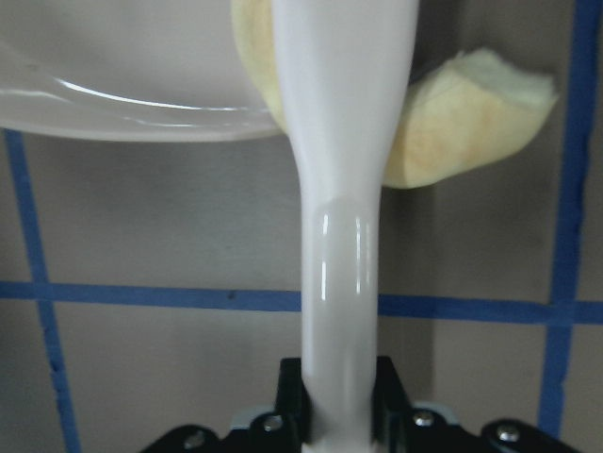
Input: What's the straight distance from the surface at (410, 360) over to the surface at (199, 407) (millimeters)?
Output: 109 mm
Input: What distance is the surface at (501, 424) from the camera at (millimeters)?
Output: 109 mm
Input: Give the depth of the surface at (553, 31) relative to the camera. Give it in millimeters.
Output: 154 mm
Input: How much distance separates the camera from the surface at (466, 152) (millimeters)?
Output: 132 mm
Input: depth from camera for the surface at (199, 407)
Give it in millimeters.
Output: 220 mm
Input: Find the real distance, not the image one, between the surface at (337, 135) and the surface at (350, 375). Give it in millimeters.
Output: 70 mm
